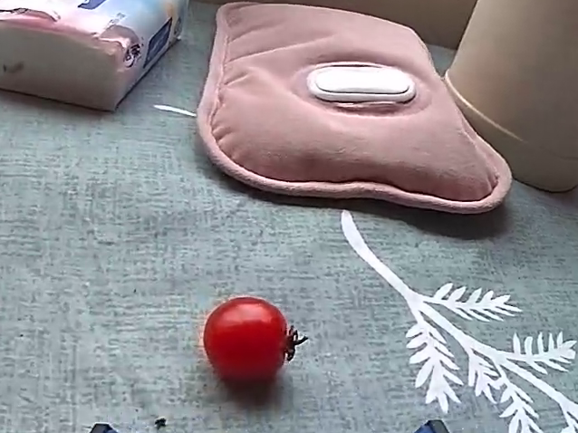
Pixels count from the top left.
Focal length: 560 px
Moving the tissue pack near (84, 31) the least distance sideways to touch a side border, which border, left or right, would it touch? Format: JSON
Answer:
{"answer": "left"}
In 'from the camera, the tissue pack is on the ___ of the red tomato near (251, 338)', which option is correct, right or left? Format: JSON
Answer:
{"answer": "left"}
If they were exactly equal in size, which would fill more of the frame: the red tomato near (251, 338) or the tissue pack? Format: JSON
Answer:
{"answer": "the red tomato"}
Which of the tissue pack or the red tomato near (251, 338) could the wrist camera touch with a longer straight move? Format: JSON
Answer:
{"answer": "the tissue pack"}
